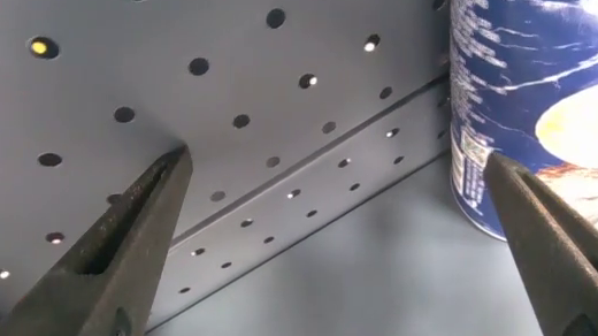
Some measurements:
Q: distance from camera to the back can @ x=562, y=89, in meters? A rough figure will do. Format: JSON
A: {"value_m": 0.09}
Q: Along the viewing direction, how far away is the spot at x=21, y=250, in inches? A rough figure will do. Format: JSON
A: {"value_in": 5}
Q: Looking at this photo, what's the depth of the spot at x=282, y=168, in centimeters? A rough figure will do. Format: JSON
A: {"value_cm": 15}
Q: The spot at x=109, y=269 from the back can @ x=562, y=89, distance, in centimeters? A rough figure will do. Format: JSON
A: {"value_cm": 11}
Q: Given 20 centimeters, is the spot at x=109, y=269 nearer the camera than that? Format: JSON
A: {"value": true}
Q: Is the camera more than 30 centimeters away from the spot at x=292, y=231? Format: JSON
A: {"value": false}
